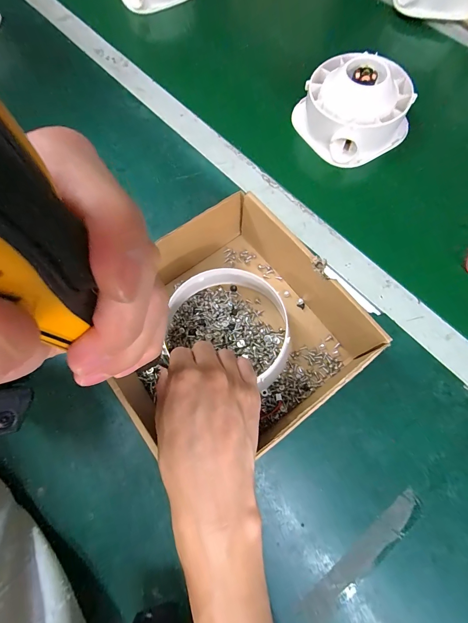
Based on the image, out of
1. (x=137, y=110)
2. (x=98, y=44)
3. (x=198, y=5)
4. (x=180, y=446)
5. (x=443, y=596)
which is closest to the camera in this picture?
(x=180, y=446)

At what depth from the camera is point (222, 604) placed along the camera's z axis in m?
0.17

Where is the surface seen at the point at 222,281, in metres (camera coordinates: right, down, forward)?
(-0.012, -0.032, 0.315)

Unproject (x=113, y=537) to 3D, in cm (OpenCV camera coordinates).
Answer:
(-10.9, 20.5, 26.9)

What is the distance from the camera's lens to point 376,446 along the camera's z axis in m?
0.28

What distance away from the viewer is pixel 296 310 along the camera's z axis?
0.32 metres

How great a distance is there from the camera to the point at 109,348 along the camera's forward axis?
4.06 inches

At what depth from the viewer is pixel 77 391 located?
11.69 inches

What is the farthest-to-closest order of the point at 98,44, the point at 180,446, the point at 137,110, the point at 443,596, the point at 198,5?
the point at 198,5 → the point at 98,44 → the point at 137,110 → the point at 443,596 → the point at 180,446

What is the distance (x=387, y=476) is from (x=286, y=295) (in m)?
0.20

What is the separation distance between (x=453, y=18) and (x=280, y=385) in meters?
0.64

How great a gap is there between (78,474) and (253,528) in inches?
7.54

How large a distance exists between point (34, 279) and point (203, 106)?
0.88m

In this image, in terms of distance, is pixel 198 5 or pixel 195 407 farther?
pixel 198 5

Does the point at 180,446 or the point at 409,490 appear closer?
the point at 180,446

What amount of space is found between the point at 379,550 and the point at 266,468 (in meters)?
0.11

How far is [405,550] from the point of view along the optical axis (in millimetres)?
255

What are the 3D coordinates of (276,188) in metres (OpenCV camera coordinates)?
(0.054, -0.158, 0.380)

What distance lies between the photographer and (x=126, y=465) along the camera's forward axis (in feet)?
0.93

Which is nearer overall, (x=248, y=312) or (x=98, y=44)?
(x=248, y=312)

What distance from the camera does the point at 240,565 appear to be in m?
0.17

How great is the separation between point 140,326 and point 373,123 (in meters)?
0.39

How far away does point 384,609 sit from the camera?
0.24 meters
